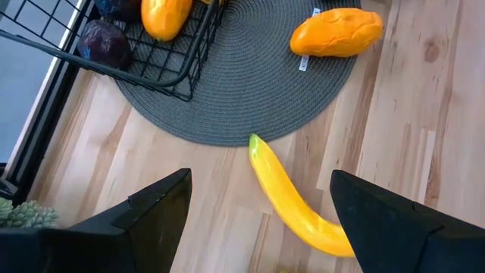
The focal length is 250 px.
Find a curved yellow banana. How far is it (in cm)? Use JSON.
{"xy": [322, 233], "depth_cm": 26.9}
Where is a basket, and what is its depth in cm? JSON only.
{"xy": [159, 73], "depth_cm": 33.9}
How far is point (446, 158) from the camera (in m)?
0.31
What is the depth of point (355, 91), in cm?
32.5
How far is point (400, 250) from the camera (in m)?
0.07
